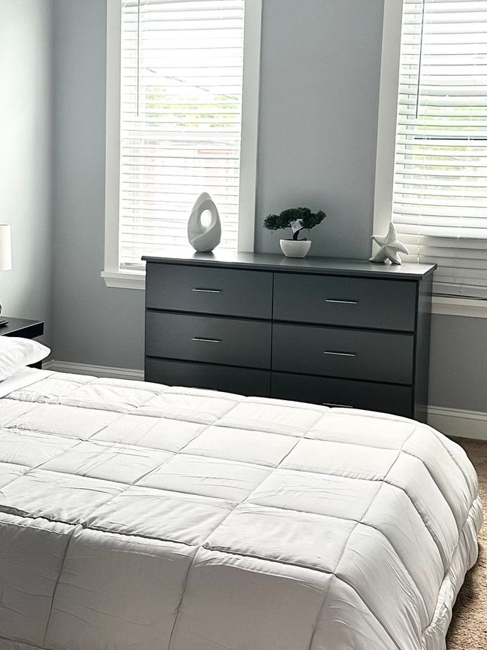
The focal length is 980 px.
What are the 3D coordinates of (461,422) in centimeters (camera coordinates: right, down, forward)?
(109, 48, 506)

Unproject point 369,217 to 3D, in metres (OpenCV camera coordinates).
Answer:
(0.64, -0.55, 5.07)

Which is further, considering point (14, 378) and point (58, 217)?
point (58, 217)

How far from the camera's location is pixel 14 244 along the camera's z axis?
533 cm

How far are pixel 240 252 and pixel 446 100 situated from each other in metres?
1.31

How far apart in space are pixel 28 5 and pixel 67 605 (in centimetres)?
374

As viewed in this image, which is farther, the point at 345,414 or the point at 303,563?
the point at 345,414

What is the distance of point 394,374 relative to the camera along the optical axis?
4.55 metres

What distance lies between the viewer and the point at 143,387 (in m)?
3.92

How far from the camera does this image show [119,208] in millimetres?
5547

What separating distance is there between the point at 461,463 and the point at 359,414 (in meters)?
0.40

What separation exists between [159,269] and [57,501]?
92.7 inches

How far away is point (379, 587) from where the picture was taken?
2470 millimetres

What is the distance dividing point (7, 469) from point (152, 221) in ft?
9.07

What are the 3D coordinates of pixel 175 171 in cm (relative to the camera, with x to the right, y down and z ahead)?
(-38, -86, 542)

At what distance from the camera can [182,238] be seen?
5469 millimetres

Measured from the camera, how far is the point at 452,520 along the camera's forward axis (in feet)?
10.4

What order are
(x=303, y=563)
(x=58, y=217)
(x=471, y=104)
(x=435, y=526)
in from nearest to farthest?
(x=303, y=563)
(x=435, y=526)
(x=471, y=104)
(x=58, y=217)

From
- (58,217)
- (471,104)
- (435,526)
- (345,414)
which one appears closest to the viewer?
(435,526)

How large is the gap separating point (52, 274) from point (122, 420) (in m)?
2.49

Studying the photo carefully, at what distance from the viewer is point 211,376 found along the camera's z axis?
492 cm

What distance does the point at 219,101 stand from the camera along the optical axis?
5259 mm

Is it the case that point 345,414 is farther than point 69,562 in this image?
Yes
